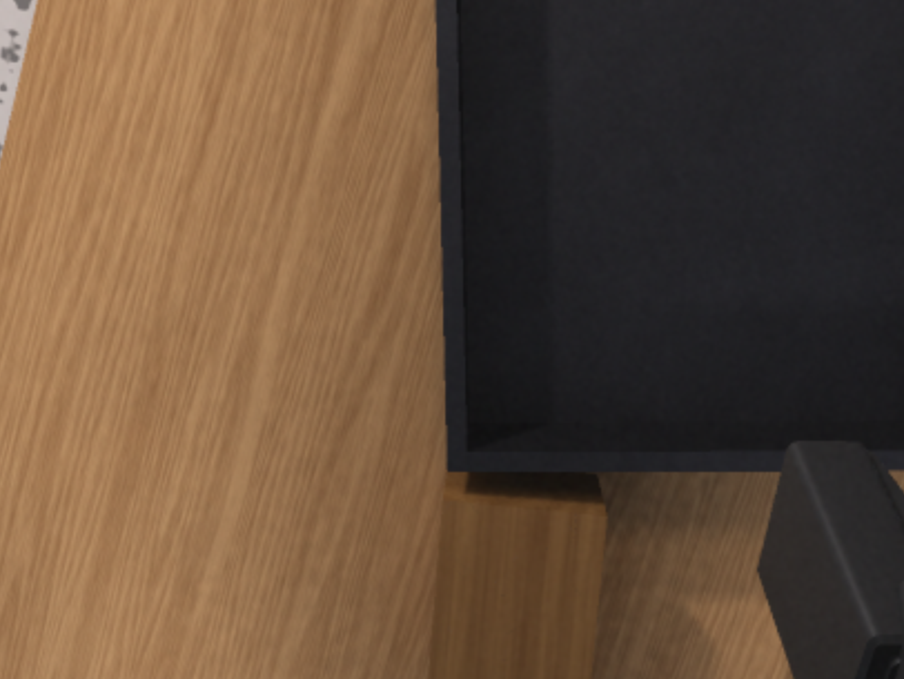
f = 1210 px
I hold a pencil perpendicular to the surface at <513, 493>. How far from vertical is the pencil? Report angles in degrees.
90
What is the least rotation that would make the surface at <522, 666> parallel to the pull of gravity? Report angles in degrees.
90
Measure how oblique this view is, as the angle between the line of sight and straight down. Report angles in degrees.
12
